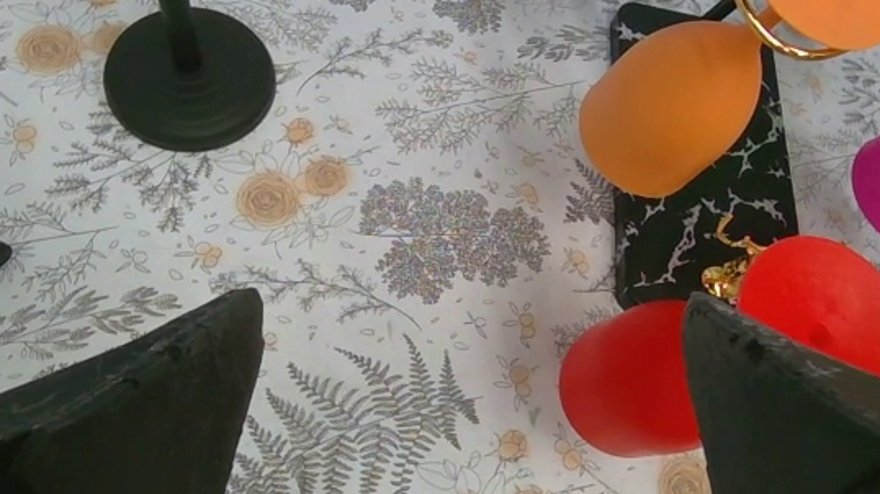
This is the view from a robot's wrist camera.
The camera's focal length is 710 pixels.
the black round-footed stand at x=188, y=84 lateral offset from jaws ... 18.8 centimeters left.
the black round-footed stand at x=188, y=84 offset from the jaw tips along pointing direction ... 28.2 centimeters.
